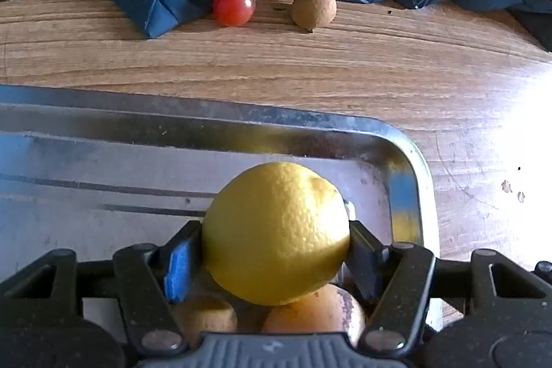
If you rotated this photo by 180 degrees, would the small red fruit at (233, 3) be the lower of the two, compared with the lemon?
Answer:
yes
Turn the image upside down: which of the small red fruit at (233, 3) or the lemon would now appear lower?
Answer:
the small red fruit
If the lemon and the small red fruit at (233, 3) were each laid flat in a case, which would need the shorter case, the small red fruit at (233, 3) or the lemon?
Answer:
the small red fruit
Switching sharp focus from the lemon to the small red fruit at (233, 3), should the focus distance move nearer or farther?
Answer:
farther
